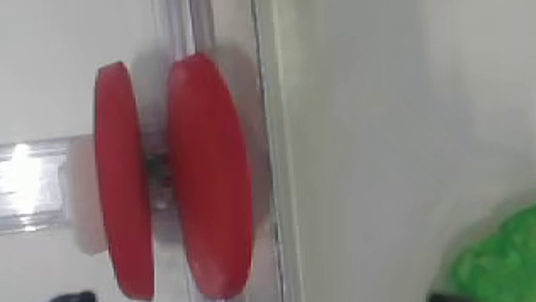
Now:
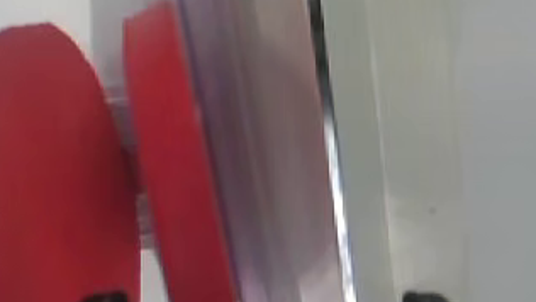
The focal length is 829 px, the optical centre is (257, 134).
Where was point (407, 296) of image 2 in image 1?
on the gripper
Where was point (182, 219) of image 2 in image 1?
[221, 125]
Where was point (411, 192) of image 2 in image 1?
[303, 190]
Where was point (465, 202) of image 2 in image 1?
[333, 195]
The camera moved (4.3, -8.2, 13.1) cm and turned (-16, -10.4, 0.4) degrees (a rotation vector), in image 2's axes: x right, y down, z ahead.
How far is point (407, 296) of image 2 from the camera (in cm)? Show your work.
In image 1: it moves with the camera, so can't triangulate
Estimated depth: about 11.9 cm
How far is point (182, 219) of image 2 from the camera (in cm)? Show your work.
In image 1: (221, 125)
Lens distortion: small
Without the rotation = (221, 125) rotated by (16, 10.4, -0.4) degrees = (374, -116)
Disparity in y = -116 - 219 = -335 px
Pixels from centre = -116 - 134 = -250 px
Depth = (focal length * move down - pixels from centre * move ahead) / disparity = (829 * (-8.2) - (-250) * 13.1) / (-335) = (-6797.8 - (-3275)) / (-335) = -3522.8 / (-335) = 10.5 cm
